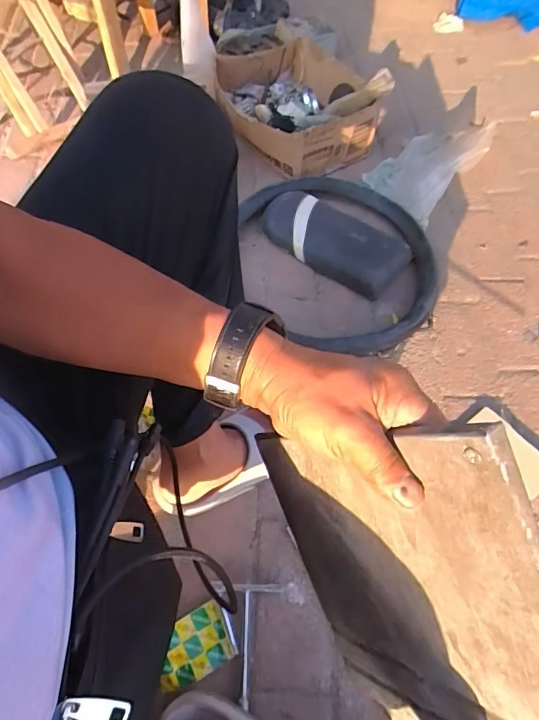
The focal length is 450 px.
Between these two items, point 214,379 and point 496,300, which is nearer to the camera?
point 214,379

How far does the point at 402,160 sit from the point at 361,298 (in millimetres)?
385

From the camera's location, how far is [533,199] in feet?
3.28

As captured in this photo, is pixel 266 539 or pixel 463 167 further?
pixel 463 167

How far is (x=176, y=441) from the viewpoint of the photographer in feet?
1.78

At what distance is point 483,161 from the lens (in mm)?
1054

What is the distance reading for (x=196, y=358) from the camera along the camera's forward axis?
28.9 cm

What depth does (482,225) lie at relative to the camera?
95.8cm

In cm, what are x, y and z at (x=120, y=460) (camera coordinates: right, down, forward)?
(-9.5, 6.4, 28.4)

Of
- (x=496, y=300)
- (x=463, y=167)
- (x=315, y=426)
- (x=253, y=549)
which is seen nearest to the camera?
(x=315, y=426)

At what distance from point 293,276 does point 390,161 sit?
38.1cm

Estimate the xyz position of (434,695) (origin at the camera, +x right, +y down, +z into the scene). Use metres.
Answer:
(0.125, 0.254, 0.338)

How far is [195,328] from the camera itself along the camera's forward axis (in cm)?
28.2

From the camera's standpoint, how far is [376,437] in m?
0.26

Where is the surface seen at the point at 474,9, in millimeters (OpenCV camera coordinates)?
(622, -1062, 1355)

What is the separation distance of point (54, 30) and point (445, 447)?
1290 millimetres

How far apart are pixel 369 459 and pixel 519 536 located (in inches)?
3.32

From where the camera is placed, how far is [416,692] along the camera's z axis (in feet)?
1.16

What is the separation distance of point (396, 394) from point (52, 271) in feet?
0.74

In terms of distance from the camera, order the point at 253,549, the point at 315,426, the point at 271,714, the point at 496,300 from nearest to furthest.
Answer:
the point at 315,426 → the point at 271,714 → the point at 253,549 → the point at 496,300

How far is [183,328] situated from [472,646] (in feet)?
0.89

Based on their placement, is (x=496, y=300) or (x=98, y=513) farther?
(x=496, y=300)

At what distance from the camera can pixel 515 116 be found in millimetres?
1152
